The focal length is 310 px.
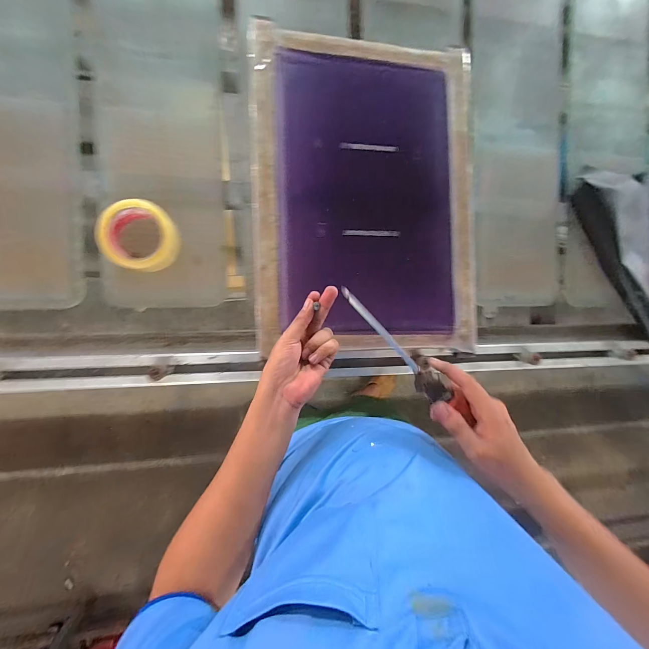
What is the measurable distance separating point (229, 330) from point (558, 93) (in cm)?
80.2

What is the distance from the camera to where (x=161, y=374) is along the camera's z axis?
49.7 centimetres

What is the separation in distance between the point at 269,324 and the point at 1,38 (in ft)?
1.877

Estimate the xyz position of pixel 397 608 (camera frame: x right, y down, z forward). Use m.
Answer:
(0.047, 0.183, 0.200)

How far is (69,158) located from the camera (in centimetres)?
49.2

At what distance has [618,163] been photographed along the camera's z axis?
652 millimetres

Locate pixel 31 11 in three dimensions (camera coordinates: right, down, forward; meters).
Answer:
(-0.440, -0.470, 0.466)

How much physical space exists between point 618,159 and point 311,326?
770mm

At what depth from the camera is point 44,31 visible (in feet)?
1.548

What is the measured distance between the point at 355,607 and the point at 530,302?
658 millimetres

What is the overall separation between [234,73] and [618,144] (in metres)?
0.785

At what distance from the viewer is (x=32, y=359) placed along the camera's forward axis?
0.486 meters

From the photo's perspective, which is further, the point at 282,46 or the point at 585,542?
the point at 282,46

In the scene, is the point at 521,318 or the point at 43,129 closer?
the point at 43,129

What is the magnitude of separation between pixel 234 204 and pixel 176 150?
12.8 centimetres

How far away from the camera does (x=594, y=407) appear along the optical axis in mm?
1545

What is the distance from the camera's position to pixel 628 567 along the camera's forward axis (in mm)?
298

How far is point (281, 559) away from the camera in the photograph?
0.802 ft

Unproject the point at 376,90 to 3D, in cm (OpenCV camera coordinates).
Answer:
(9.2, -41.0, 54.3)

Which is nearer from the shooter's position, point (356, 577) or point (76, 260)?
point (356, 577)

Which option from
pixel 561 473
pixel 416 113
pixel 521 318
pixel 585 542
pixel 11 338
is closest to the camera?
pixel 585 542

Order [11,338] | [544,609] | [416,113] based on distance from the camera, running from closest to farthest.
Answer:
[544,609]
[11,338]
[416,113]

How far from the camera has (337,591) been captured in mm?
203
